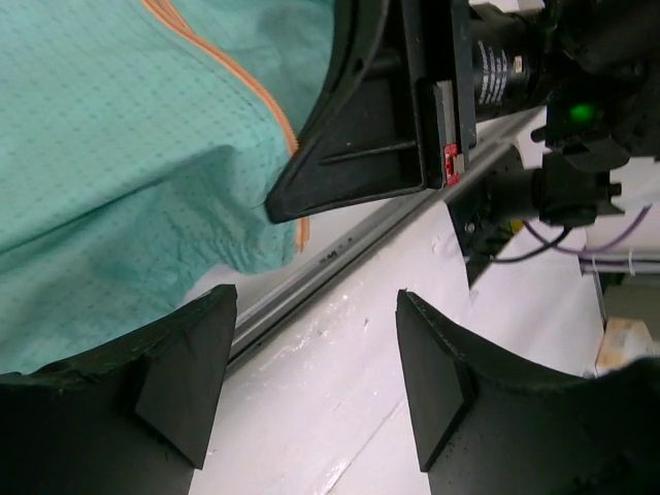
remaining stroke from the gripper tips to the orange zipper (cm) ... 18.7
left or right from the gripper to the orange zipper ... left
